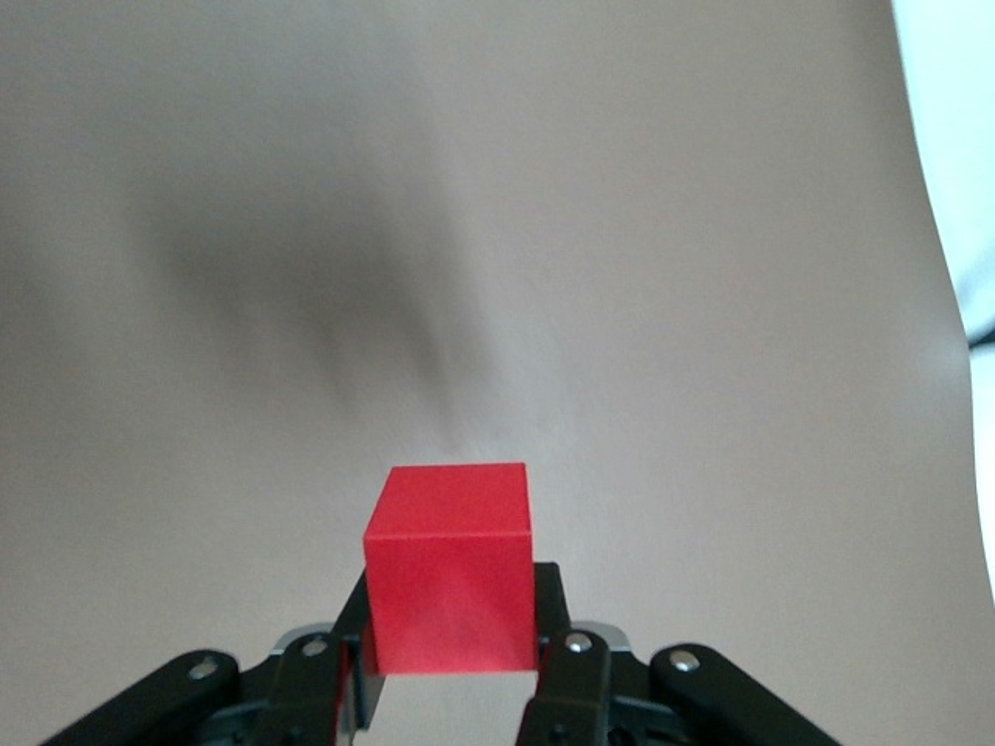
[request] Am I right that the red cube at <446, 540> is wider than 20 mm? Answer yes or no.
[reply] Yes.
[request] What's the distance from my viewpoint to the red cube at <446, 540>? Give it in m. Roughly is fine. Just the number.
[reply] 0.13
